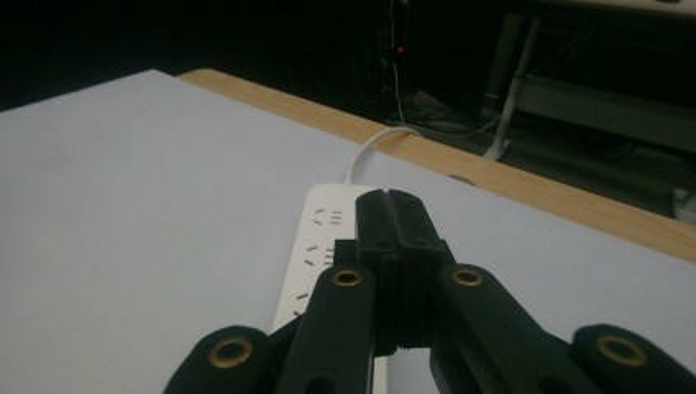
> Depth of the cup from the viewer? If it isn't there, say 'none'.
none
> Using depth, how far is the spot at pixel [270, 20] from the spot at pixel [622, 174]?
roughly 178.8 cm
> Estimate how far from the lens the power strip is. If it isn't there, say 'none'.
roughly 26.2 cm
